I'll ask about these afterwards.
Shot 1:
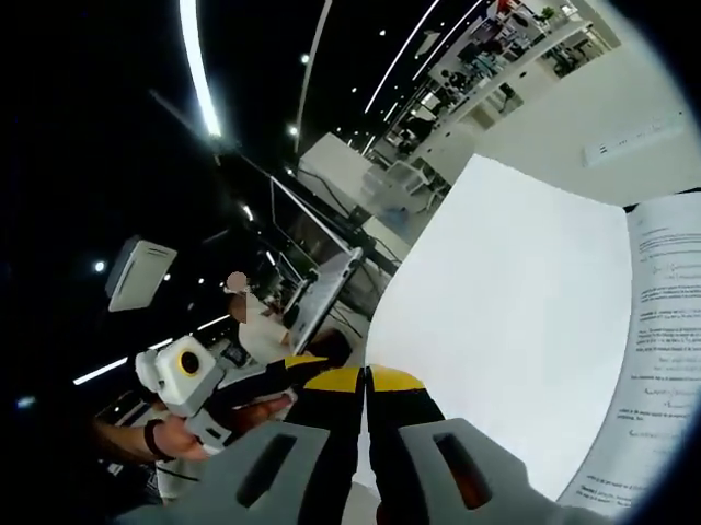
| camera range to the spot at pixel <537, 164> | 0.31 m |
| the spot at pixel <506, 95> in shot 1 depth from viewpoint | 3.01 m |
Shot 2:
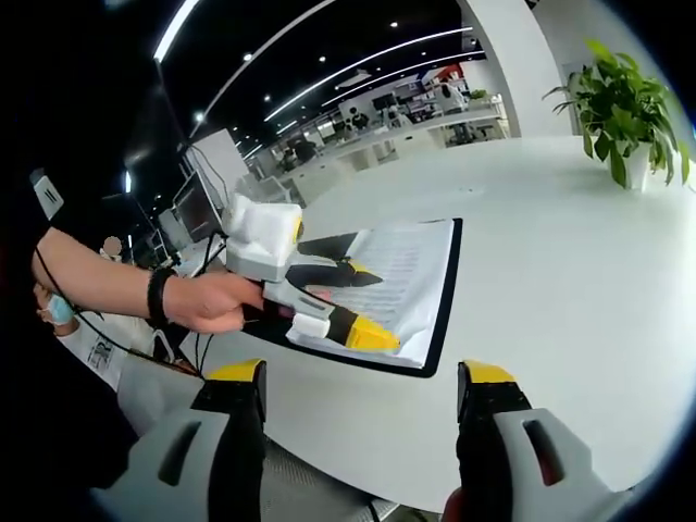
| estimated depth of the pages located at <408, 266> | 0.35 m |
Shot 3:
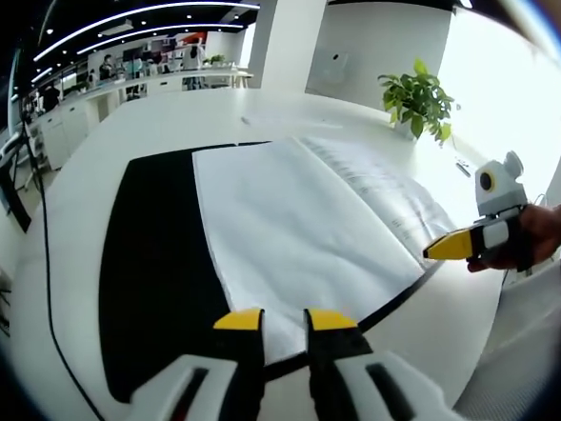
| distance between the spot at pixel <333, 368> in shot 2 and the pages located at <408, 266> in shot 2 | 0.19 m |
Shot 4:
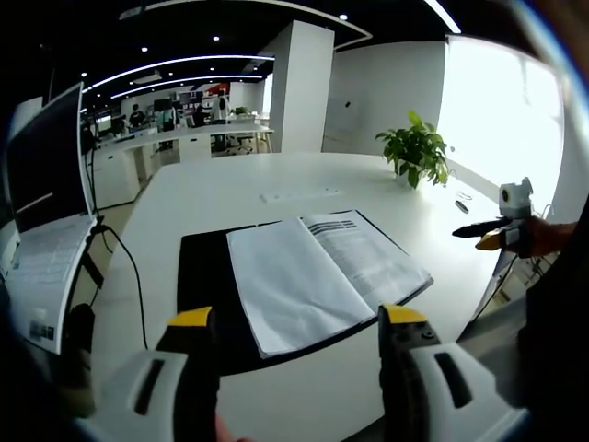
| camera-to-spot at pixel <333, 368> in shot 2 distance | 0.27 m |
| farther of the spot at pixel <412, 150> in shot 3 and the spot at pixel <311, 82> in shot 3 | the spot at pixel <311, 82> in shot 3 |
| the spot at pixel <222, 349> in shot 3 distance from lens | 0.06 m |
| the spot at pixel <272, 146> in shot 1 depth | 3.55 m |
